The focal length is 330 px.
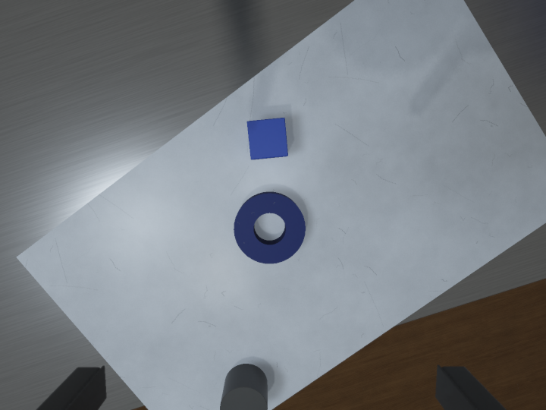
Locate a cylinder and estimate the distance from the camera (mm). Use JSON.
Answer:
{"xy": [245, 389], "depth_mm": 324}

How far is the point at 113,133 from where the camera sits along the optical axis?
32.9cm

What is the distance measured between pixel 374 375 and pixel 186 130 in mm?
1266

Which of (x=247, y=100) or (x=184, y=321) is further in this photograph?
(x=184, y=321)

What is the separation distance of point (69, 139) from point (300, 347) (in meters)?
0.325

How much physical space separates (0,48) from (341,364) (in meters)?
1.305

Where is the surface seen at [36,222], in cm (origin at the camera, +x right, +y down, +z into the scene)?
(-24.4, 1.8, 33.8)

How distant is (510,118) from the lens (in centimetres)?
33.4

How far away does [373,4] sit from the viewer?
318 mm

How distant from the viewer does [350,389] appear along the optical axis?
1.258 m

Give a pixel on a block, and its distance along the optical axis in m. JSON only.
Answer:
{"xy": [268, 138], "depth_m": 0.298}

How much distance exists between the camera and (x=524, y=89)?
1.085ft

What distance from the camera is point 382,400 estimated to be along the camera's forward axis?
1266 mm

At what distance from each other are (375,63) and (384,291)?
236mm

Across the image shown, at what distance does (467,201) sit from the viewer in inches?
13.54

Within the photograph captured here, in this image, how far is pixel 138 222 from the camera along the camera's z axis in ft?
1.116

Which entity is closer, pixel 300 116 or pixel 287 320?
pixel 300 116

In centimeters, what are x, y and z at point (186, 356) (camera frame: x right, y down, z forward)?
(-9.5, 16.6, 36.0)
